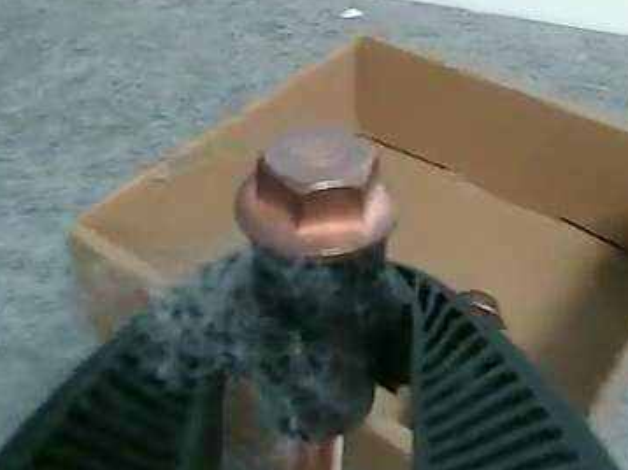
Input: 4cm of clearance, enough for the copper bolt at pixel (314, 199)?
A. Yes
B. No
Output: A
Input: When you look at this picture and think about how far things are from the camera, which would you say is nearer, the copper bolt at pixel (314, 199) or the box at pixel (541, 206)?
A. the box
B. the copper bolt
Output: B
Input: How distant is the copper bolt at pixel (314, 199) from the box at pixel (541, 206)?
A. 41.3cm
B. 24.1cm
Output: B
